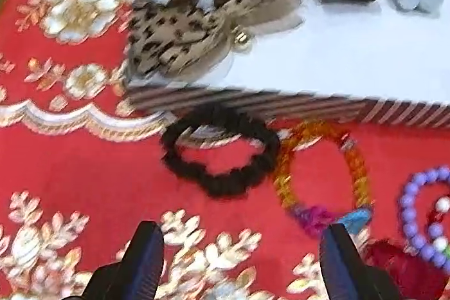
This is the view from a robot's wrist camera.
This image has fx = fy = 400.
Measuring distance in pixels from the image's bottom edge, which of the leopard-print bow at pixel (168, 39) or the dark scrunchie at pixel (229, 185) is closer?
The dark scrunchie

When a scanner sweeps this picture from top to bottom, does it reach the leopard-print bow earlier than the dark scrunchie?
Yes

